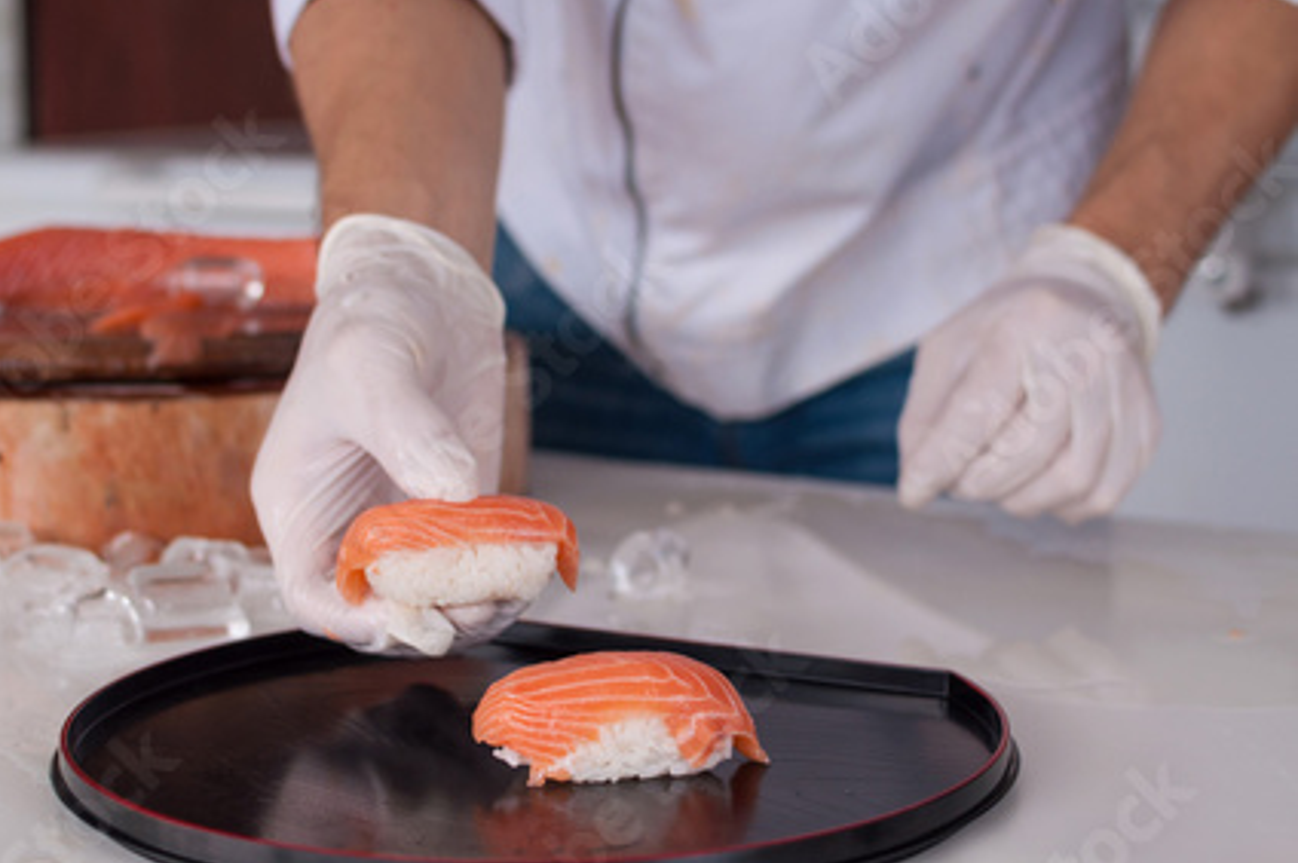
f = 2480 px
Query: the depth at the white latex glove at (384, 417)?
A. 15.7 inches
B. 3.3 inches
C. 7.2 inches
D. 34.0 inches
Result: D
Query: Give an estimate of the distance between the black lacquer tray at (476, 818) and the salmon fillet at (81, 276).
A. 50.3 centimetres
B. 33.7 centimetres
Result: A
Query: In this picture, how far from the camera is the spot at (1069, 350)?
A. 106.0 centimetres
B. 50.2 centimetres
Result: A
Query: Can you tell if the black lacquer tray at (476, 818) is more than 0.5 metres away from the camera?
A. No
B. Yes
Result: B
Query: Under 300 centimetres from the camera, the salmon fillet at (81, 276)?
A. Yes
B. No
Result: A
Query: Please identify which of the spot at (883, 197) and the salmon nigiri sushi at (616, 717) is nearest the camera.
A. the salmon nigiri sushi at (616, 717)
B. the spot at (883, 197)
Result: A
